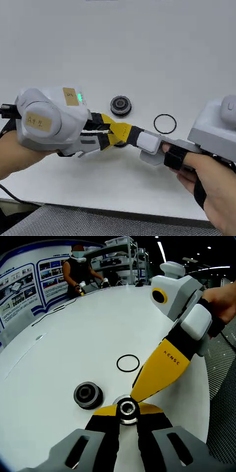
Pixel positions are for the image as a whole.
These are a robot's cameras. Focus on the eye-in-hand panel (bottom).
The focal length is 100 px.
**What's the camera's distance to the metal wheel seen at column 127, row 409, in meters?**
0.129 meters

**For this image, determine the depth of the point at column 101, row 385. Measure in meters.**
0.170 meters

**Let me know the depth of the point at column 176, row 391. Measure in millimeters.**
138 millimeters

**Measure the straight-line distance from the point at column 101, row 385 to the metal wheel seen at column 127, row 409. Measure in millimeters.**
62 millimeters

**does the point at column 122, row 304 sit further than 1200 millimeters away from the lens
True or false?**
false

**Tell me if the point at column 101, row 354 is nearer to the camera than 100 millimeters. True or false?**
false

